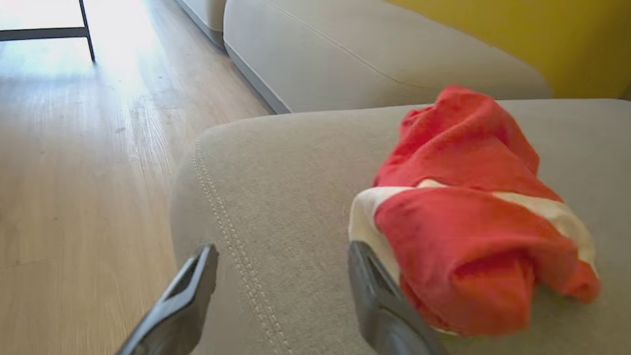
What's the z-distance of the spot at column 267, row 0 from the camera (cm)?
103 centimetres
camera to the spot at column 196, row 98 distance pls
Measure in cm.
115 centimetres
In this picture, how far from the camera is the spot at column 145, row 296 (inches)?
21 inches
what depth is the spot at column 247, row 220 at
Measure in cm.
25 centimetres
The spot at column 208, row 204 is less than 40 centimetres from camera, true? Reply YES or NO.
YES
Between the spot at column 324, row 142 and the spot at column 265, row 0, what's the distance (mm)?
896 millimetres
